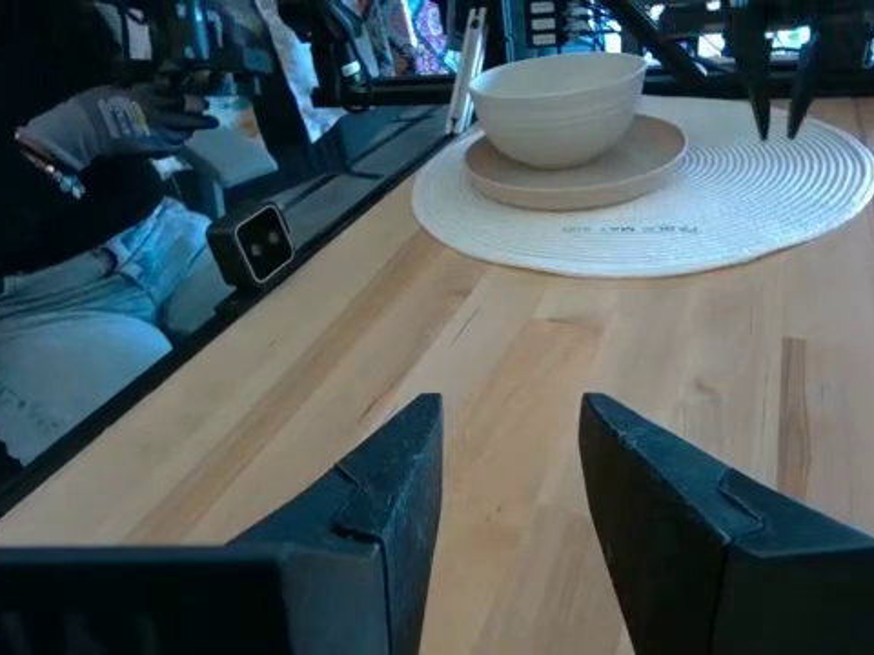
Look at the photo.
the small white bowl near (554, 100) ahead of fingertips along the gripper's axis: 366 millimeters
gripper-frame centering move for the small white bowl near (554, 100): right 51 millimeters, then up 58 millimeters
